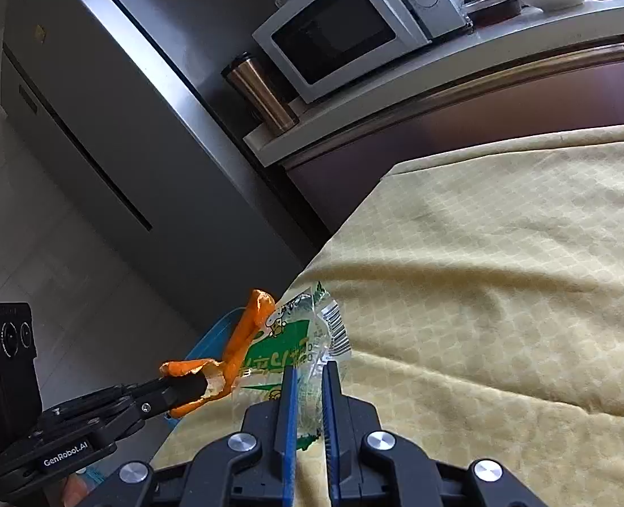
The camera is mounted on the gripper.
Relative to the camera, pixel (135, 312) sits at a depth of 1.366 m.
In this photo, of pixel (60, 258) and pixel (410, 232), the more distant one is pixel (60, 258).
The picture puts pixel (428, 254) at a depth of 0.247 m.
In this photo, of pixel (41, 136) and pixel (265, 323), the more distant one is pixel (41, 136).
